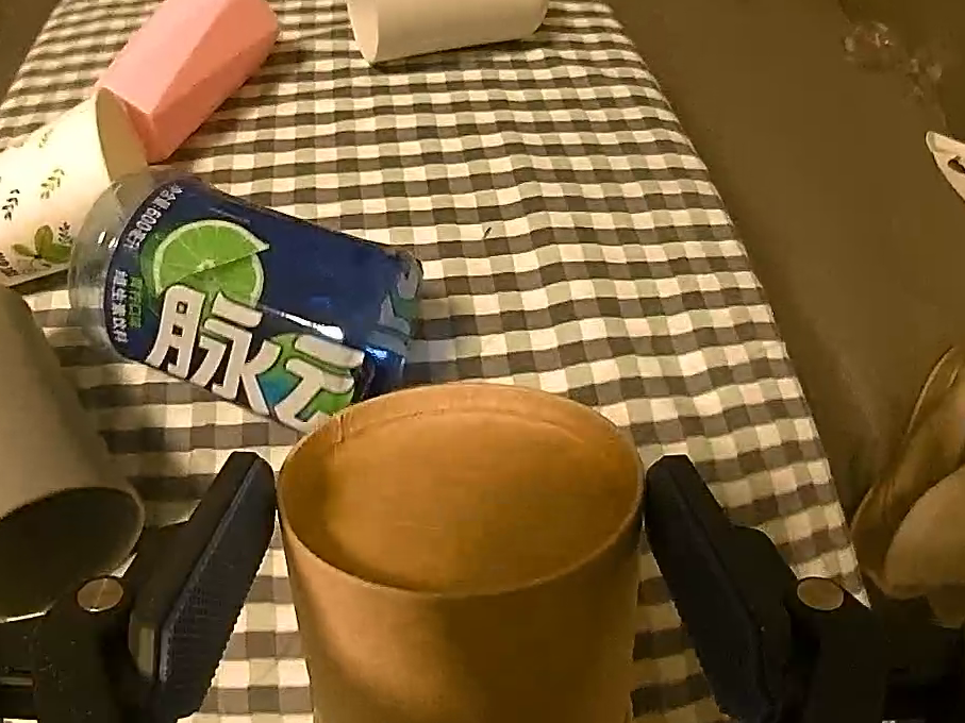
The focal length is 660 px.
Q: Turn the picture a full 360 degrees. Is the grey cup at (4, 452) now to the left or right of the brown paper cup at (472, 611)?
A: left
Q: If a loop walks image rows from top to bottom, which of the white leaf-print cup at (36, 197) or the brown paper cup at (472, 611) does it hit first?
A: the white leaf-print cup
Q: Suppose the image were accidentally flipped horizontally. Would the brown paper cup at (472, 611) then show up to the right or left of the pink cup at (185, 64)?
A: left
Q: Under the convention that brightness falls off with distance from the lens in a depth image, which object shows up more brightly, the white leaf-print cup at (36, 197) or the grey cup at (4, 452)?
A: the grey cup
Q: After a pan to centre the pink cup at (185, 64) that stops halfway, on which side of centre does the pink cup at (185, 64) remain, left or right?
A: left
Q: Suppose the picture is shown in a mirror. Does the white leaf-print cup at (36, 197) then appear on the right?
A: yes
